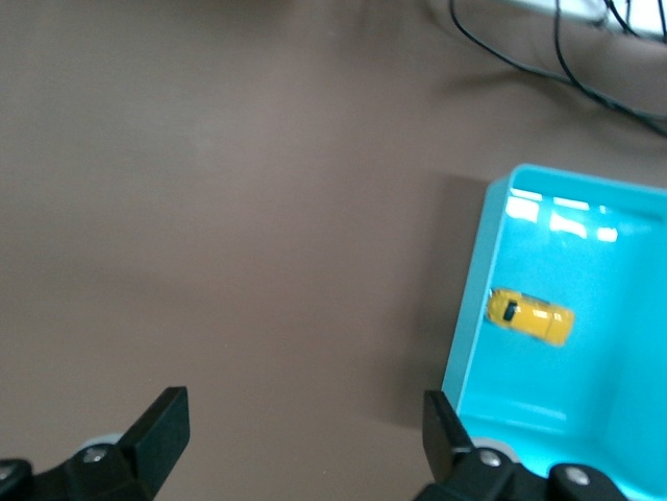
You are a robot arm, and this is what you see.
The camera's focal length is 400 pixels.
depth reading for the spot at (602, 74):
47.9 centimetres
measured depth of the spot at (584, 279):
50.3 centimetres
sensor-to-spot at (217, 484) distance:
55.3 centimetres
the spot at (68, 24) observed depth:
50.5 centimetres
